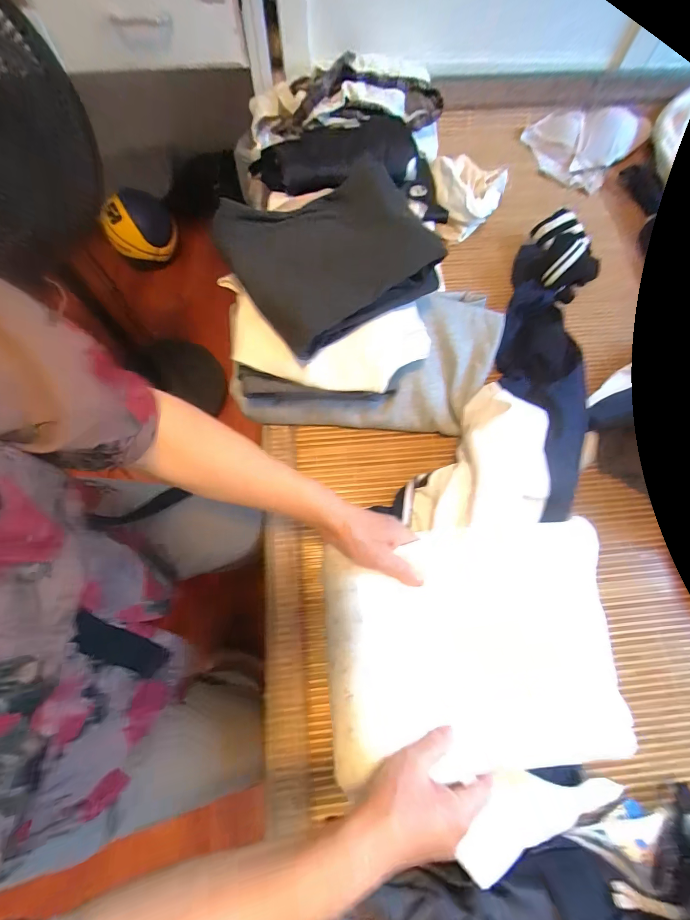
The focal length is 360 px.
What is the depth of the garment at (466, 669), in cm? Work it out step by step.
Edges: (328, 673), (609, 635)
Physical span ≈ 33.4 cm
Span in pixels = √((609 − 328)² + (673 − 635)²) = 284 px
Depth = focal length × physical span / span in pixels = 360 × 33.4 / 284 = 42.3 cm
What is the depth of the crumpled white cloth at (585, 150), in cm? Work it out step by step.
Edges: (519, 136), (648, 136)
Physical span ≈ 27.5 cm
Span in pixels = 648 − 519 = 129 px
Depth = focal length × physical span / span in pixels = 360 × 27.5 / 129 = 76.7 cm
